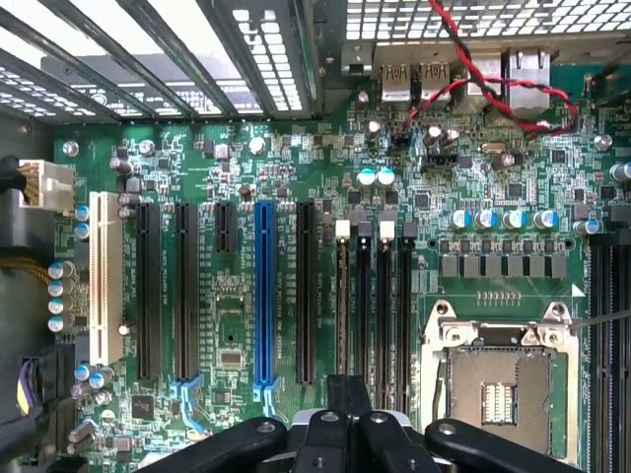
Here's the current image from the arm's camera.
I need to know if point (533, 170) is closer than 10 cm to the camera. Write 1 for yes and 0 for no.
0
Find the distance between point (285, 181) and the camera. Report lengths in centimeters.
20.0
If you measured straight from point (535, 356) to point (591, 233) with a ruler, what would you get? Report lengths in centimeters.
6.5
I'd like the distance from the camera to point (155, 438). Report lengths in centimeters.
20.4
How far does the camera sit from point (591, 233)? Report lengths in centimeters.
18.1
how far away is point (535, 356) from the camera in this shot
Report lengths in centimeters.
18.9
Along the viewing direction, how far away is point (412, 240)? Report lengths in centimeters.
18.0
